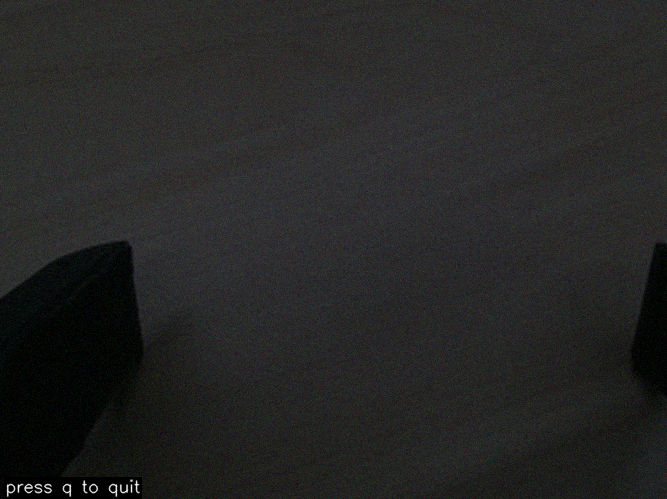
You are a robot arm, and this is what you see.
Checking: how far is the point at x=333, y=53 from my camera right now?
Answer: 13.2 cm
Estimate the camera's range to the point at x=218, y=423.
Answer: 9.6 cm
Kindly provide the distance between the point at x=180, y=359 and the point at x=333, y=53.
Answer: 8.4 cm
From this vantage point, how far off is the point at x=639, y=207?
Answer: 11.2 cm
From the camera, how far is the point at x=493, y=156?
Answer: 11.8 cm
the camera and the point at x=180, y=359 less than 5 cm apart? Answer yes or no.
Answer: no
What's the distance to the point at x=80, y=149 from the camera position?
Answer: 12.2 cm
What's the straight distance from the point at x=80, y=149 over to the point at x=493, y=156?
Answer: 9.6 cm
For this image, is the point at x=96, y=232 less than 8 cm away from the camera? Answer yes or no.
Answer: no
